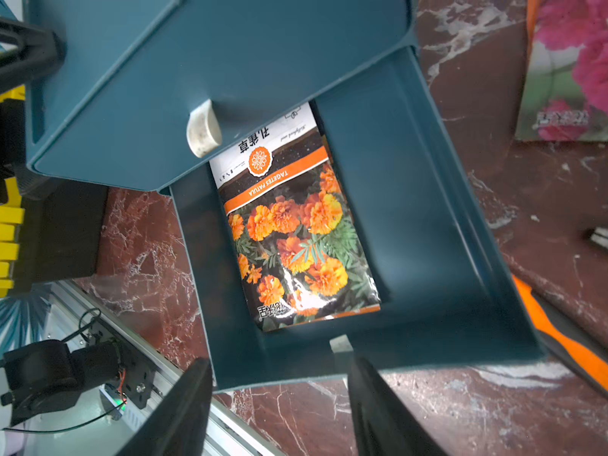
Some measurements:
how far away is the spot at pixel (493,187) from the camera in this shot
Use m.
Estimated at 0.233 m.
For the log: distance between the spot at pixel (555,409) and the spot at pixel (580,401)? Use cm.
1.6 cm
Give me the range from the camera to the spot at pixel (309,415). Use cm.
The depth is 29.0 cm.
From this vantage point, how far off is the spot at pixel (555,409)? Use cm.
Roughly 21.3 cm.
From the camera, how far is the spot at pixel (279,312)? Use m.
The spot at pixel (279,312) sits about 0.216 m away.
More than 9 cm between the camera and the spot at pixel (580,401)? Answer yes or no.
yes
